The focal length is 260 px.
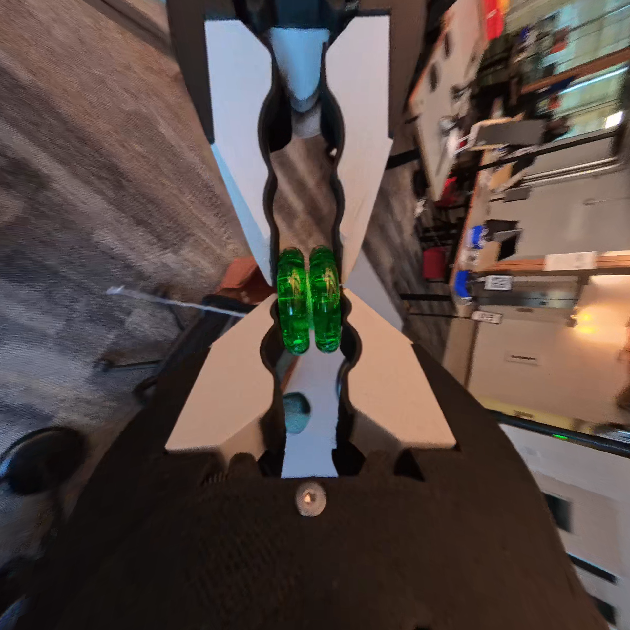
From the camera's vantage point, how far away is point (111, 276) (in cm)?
117.1

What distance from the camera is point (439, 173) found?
206.0 centimetres

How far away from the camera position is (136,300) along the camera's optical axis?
4.091 ft

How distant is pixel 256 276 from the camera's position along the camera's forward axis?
151.5cm

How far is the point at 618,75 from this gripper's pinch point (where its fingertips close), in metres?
7.502

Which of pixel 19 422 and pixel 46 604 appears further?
pixel 19 422

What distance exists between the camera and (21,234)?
957 mm

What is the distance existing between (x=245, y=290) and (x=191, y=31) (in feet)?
4.836

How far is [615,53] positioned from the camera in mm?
4138

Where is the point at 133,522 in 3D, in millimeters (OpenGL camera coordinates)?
(-34, -39, -50)

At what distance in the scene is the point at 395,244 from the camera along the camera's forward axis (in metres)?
3.371

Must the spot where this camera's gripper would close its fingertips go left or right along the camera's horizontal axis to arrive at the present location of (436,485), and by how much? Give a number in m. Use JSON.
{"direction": "right", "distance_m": 0.027}

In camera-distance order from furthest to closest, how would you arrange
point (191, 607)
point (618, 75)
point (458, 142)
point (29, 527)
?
1. point (618, 75)
2. point (458, 142)
3. point (29, 527)
4. point (191, 607)

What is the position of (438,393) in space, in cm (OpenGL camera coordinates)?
(3.6, -2.3, -7.6)

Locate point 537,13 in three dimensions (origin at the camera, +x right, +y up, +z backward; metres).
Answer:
(3.636, 4.917, -4.317)

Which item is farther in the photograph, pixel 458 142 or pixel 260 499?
pixel 458 142

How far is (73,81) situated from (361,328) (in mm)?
1619

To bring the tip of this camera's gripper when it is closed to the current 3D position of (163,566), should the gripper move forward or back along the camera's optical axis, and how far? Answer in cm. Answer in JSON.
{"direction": "back", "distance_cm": 11.1}

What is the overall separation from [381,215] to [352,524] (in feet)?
10.848

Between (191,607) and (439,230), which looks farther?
(439,230)

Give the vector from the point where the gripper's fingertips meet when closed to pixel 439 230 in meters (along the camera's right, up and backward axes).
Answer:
(1.844, 1.235, -3.768)

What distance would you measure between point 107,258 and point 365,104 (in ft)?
4.616

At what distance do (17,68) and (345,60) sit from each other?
1.534m

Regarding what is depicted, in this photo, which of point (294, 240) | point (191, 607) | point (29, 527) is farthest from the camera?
point (294, 240)

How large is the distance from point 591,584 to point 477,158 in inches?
221.30

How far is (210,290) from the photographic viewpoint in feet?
5.019

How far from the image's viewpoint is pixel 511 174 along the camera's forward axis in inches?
132.63
